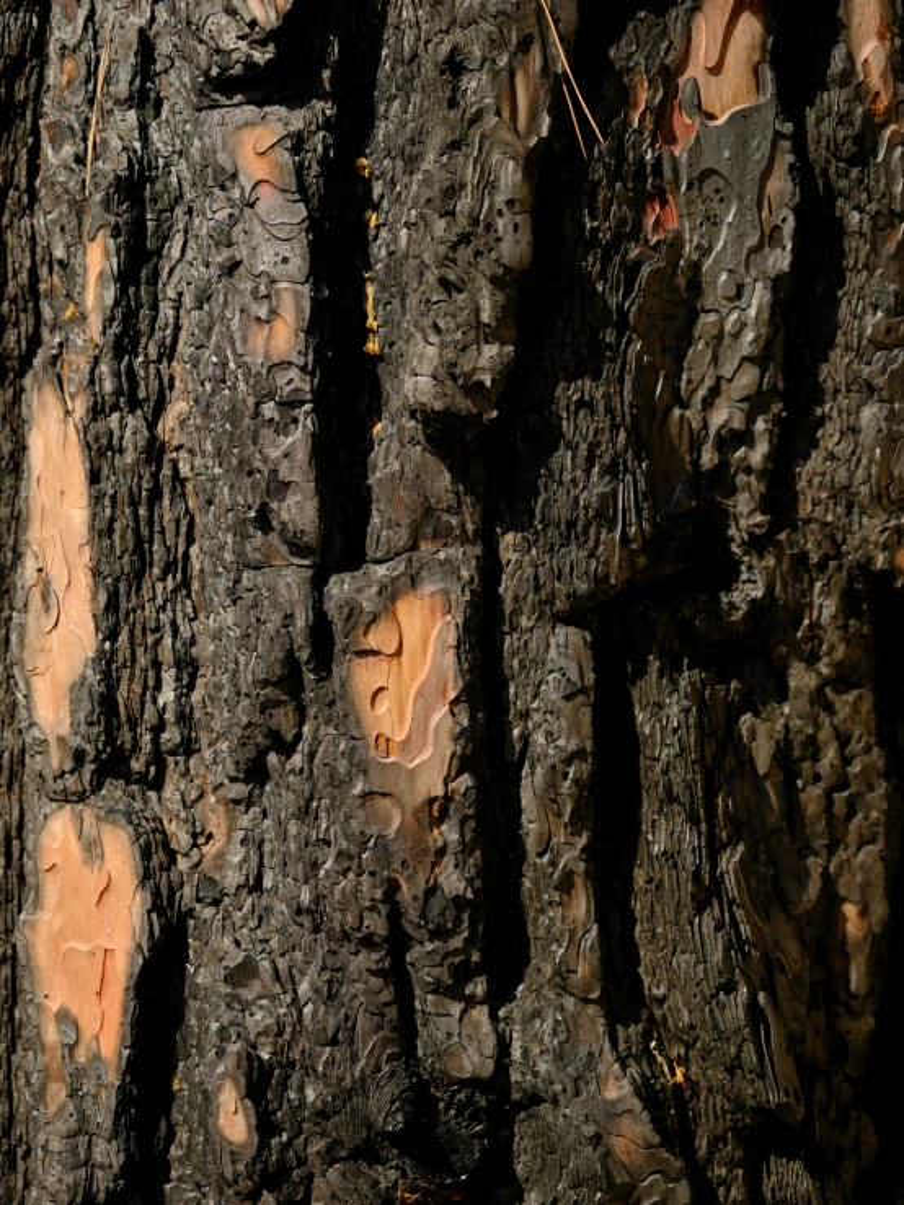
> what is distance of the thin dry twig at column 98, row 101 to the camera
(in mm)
949 millimeters
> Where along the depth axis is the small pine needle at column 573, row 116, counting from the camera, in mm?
884 millimeters
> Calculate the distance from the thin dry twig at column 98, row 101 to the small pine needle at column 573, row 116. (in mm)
236 millimeters
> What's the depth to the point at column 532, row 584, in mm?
917 millimeters
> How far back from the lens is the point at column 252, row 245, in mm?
908 millimeters
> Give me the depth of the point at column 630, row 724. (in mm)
926 millimeters
